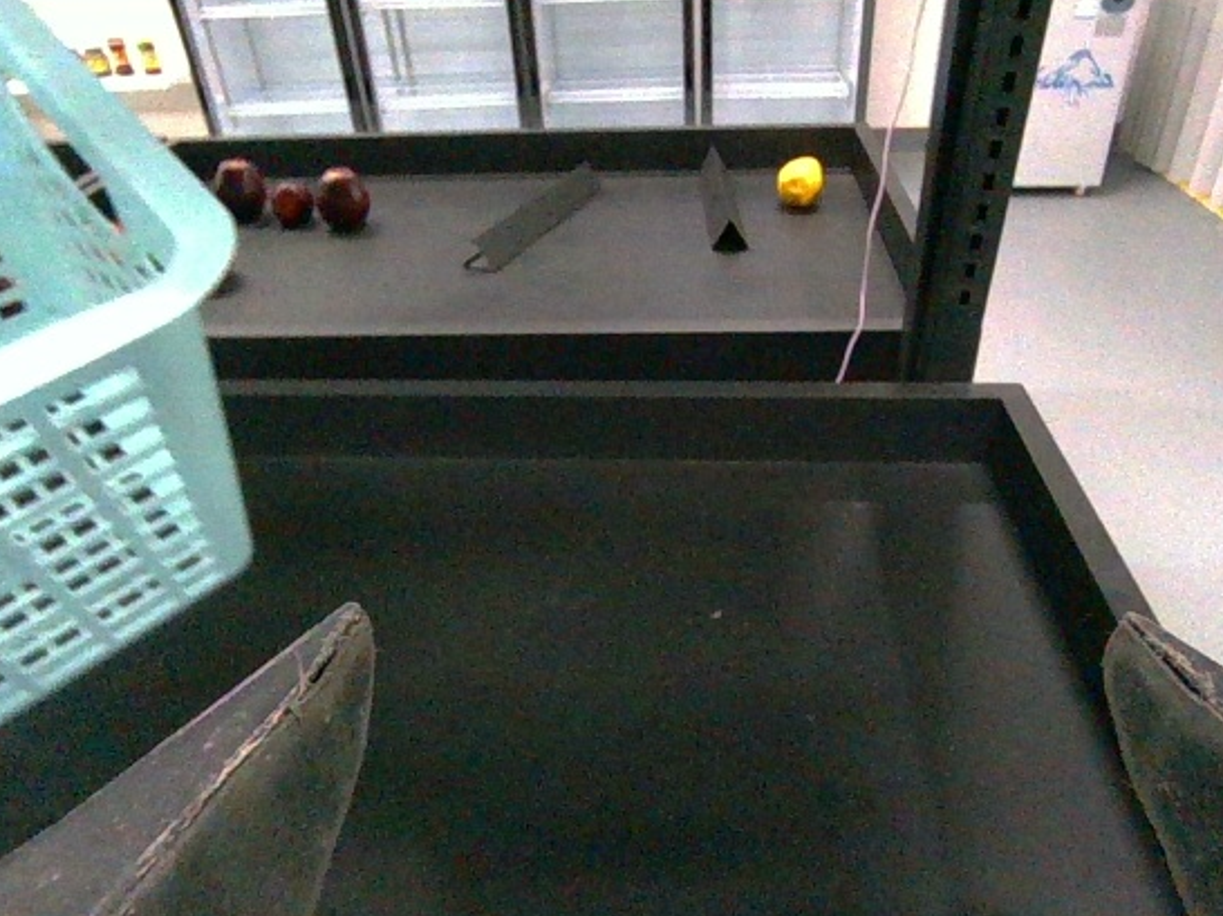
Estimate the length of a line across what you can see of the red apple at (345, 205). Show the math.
True size ≈ 9.3 cm
Endpoints: (328, 170), (358, 230)
Size in the image = √((358 - 328)² + (230 - 170)²) = 67 px
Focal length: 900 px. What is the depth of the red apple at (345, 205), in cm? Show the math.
Distance from the camera = focal length × true size / size in the image = 900 × 9.3 / 67 = 124.9 cm
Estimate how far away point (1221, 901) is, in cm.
8.1
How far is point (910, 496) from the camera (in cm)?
76.8
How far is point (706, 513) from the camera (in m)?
0.752
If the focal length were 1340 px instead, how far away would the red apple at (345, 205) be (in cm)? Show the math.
Distance from the camera = focal length × true size / size in the image = 1340 × 9.3 / 67 = 186.0 cm
